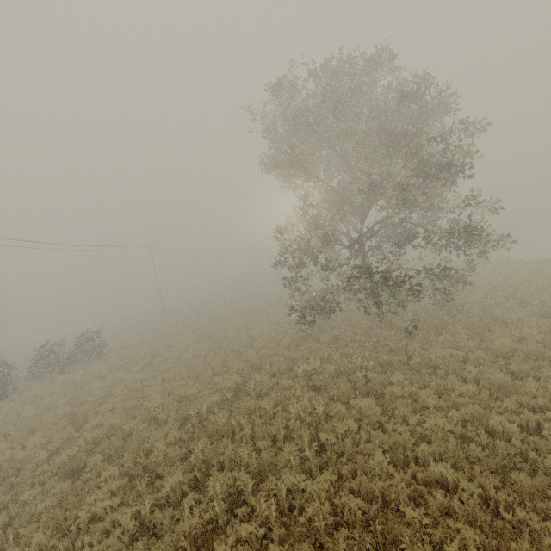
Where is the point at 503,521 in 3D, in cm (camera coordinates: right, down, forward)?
(405, 437, 490)

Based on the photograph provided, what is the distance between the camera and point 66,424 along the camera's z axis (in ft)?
41.2

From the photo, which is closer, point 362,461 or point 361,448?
point 362,461

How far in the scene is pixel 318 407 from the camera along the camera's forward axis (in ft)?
28.3

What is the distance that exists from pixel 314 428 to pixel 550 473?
4859 millimetres

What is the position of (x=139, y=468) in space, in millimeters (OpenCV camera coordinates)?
(-3928, 5563, 7930)

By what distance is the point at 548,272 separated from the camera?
61.7 ft

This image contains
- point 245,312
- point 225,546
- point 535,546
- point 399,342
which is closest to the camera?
point 535,546

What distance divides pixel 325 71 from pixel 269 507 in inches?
676

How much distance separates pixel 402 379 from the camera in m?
9.31

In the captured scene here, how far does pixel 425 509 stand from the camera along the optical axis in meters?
5.41

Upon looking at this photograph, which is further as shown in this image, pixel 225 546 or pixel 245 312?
pixel 245 312

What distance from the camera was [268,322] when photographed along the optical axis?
23391 mm

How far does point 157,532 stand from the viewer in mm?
5906

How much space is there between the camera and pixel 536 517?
4.29m

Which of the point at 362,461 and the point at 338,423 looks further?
the point at 338,423

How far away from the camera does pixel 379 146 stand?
12273 millimetres

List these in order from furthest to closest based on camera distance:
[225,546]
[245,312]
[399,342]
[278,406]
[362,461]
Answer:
[245,312], [399,342], [278,406], [362,461], [225,546]

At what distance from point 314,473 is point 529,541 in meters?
3.87

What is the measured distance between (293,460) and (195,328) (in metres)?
22.9

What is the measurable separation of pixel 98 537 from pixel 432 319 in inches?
578

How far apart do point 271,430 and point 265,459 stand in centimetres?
149
